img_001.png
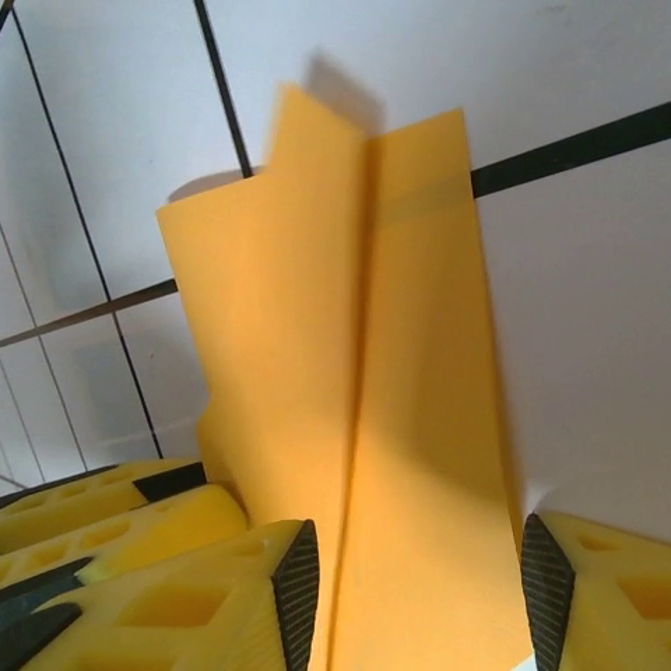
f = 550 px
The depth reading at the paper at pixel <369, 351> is 106 millimeters.
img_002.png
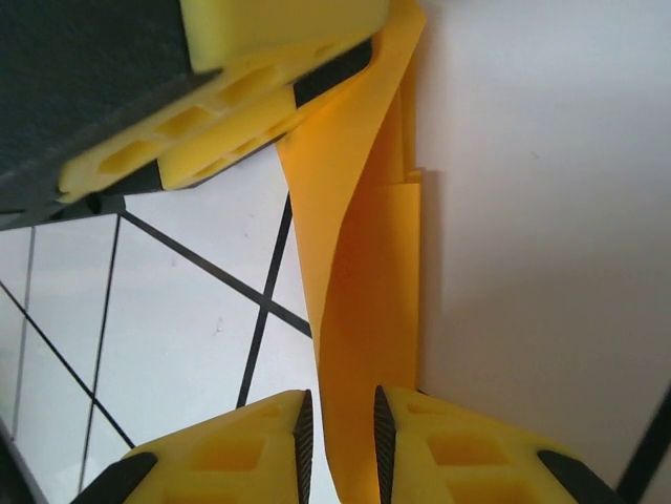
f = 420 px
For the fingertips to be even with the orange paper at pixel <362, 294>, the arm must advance 21 millimeters.
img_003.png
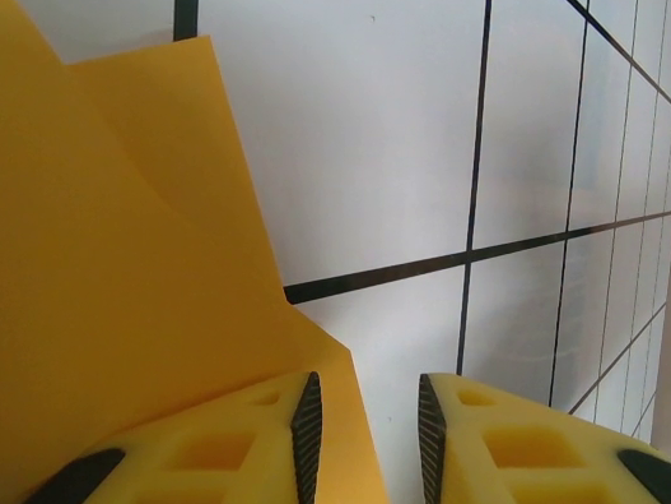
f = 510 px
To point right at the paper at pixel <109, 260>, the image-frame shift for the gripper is up.
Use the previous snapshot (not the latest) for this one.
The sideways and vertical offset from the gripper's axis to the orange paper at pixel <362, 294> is 5 millimeters to the right and 17 millimeters up.
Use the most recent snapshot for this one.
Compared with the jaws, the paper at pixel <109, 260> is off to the left.
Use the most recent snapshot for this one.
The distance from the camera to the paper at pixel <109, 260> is 64 millimeters.
